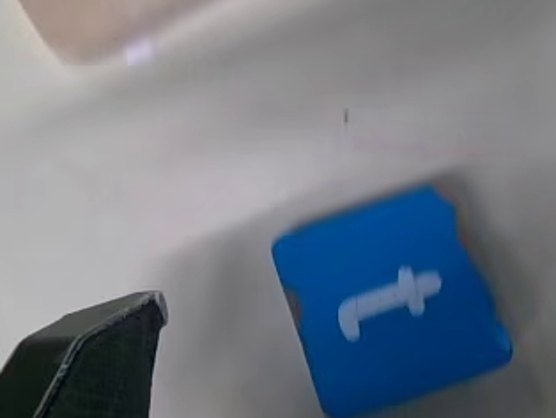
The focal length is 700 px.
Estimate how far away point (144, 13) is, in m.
0.133
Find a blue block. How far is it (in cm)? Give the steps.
Location: (386, 291)
Endpoints: (358, 210), (424, 393)
Size in the image = √((424 - 358)² + (393 - 210)²) = 195 px
True size ≈ 3.1 cm
Depth = focal length · true size / size in the image = 700 · 3.1 / 195 = 11.1 cm
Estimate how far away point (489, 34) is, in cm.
13.7
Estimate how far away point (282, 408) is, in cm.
12.0
